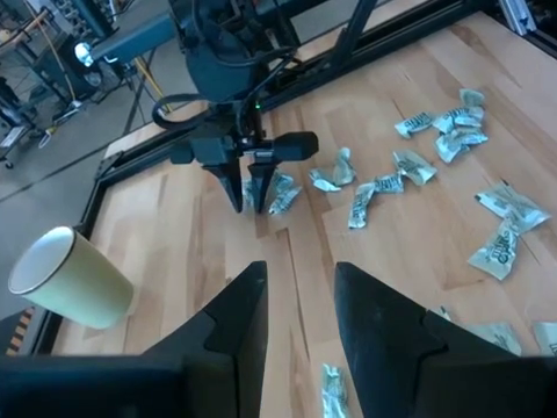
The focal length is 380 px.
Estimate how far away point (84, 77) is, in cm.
366.9
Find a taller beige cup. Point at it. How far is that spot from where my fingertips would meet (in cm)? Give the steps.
Where the fingertips would meet: at (302, 278), depth ≈ 11.0 cm
Taller beige cup: at (64, 276), depth ≈ 41.9 cm
Ahead = object depth - fingertip depth = 41.9 - 11.0 = 30.9 cm
Right of the fingertips ≈ -23.8 cm
Down from the fingertips ≈ 5.3 cm
Total distance = √(ahead² + right² + down²) = √(30.9² + (-23.8)² + 5.3²) = 39.4 cm
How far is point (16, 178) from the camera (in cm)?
362.1
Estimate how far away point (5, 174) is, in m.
3.85
